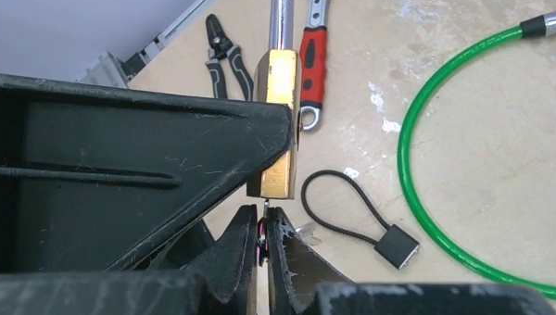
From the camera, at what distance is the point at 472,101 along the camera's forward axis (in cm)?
42.2

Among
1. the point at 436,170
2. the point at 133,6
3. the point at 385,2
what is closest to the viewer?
the point at 436,170

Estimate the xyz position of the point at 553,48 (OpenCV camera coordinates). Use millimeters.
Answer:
(278, -110, 405)

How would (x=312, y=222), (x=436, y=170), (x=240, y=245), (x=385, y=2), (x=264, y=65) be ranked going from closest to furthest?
(x=240, y=245)
(x=264, y=65)
(x=436, y=170)
(x=312, y=222)
(x=385, y=2)

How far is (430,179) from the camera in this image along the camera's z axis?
420mm

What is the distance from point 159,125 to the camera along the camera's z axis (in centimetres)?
11.1

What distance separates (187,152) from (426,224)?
34.5 cm

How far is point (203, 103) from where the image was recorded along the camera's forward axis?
0.359ft

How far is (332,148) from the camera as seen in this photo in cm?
46.8

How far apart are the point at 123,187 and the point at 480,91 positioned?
40.9 cm

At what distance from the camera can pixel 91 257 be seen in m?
0.11

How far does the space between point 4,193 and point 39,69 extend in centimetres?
59.4

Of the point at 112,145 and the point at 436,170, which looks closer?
the point at 112,145

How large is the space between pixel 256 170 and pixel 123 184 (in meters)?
0.04

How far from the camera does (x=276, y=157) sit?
0.11 m

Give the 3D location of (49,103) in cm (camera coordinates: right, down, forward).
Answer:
(-6.3, -1.5, 10.9)

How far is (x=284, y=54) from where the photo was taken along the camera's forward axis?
119 mm

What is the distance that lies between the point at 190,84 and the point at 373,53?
0.26 m

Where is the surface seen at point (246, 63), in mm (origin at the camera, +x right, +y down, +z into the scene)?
(-43, -127, 541)

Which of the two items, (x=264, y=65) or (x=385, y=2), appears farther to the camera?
(x=385, y=2)

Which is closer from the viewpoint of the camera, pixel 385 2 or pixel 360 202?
pixel 360 202

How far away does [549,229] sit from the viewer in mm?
371

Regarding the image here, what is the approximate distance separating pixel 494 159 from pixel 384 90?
13.6cm
